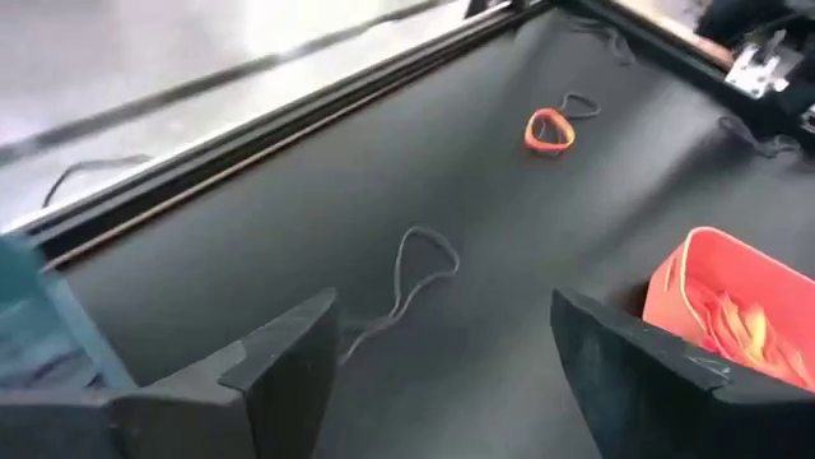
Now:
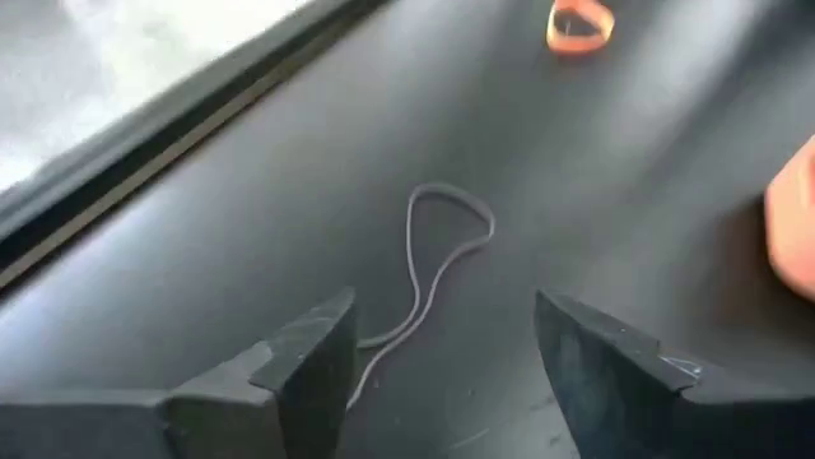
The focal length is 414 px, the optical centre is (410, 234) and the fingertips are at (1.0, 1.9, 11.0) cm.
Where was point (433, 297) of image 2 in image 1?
[408, 304]
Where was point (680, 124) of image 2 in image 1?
[611, 220]
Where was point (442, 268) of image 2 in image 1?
[417, 286]
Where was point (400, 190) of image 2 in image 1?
[394, 228]
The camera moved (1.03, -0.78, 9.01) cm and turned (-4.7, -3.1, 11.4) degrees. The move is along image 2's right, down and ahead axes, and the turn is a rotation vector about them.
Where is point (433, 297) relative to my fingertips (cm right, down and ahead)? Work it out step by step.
Same point in image 1: (408, 304)
Lens distortion: small
Corrected for the turn = (408, 304) rotated by (4.7, 3.1, -11.4) degrees = (441, 267)
Shift in y = 267 - 297 = -30 px
Pixels from centre = 267 - 234 = 33 px
Depth = (focal length * move down - pixels from centre * move ahead) / shift = (414 * (-0.78) - 33 * 9.01) / (-30) = (-322.92 - 297.33) / (-30) = -620.25 / (-30) = 20.7 cm
Right of the camera = (x - centre x) * depth / focal length = (433 - 410) * 20.7 / 414 = 1.1 cm
Down from the camera = (y - centre y) * depth / focal length = (297 - 234) * 20.7 / 414 = 3.1 cm
Offset = (right, down, depth) - fingertips = (1.1, 3.1, 20.7) - (1.0, 1.9, 11.0) = (0.1, 1.2, 9.7) cm
Between the fingers? no
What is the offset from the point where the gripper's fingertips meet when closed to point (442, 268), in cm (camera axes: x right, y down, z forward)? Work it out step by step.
Same point in image 1: (417, 286)
Lens distortion: small
Corrected for the turn = (417, 286) rotated by (4.7, 3.1, -11.4) degrees = (446, 247)
Shift in y = 247 - 268 = -21 px
Pixels from centre = 247 - 234 = 13 px
Depth = (focal length * move down - pixels from centre * move ahead) / shift = (414 * (-0.78) - 13 * 9.01) / (-21) = (-322.92 - 117.13) / (-21) = -440.05 / (-21) = 21.0 cm
Right of the camera = (x - centre x) * depth / focal length = (442 - 410) * 21.0 / 414 = 1.6 cm
Down from the camera = (y - centre y) * depth / focal length = (268 - 234) * 21.0 / 414 = 1.7 cm
Offset = (right, down, depth) - fingertips = (1.6, 1.7, 21.0) - (1.0, 1.9, 11.0) = (0.6, -0.2, 10.0) cm
Between the fingers? no
